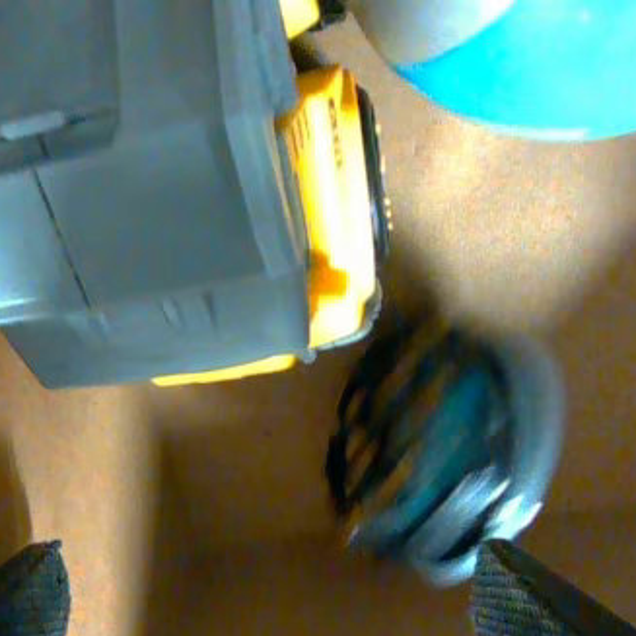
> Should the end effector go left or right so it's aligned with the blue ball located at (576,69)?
Should be right.
